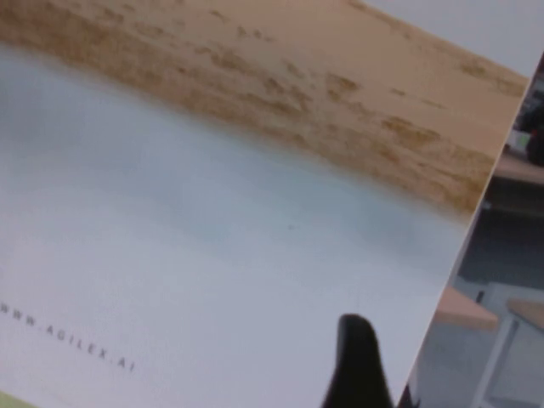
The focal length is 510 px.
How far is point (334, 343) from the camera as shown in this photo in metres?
0.166

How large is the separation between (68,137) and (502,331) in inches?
6.16

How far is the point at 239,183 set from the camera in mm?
171

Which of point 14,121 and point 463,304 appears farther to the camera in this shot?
point 14,121

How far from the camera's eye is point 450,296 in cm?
15.9

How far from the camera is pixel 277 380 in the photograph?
0.170 meters

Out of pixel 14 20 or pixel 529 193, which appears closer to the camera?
pixel 529 193

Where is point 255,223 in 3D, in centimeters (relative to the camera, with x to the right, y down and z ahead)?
(-0.5, 0.3, 17.0)

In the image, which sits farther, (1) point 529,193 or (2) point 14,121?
(2) point 14,121

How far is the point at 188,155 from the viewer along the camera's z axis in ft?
0.571

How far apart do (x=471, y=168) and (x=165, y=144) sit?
0.099 metres

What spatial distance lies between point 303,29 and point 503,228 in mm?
87

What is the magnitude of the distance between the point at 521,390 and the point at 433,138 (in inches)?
3.17

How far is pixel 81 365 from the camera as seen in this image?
0.606 feet

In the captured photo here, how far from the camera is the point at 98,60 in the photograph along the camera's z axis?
0.179 metres

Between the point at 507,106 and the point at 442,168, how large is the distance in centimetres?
2.6

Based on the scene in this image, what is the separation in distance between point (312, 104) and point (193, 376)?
0.099 m

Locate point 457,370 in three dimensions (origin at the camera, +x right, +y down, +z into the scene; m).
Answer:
(0.057, 0.048, 0.159)

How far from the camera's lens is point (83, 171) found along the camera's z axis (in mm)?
182

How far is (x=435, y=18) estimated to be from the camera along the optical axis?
157mm

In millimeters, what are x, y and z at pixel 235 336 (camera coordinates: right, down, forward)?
(-12, 40, 172)
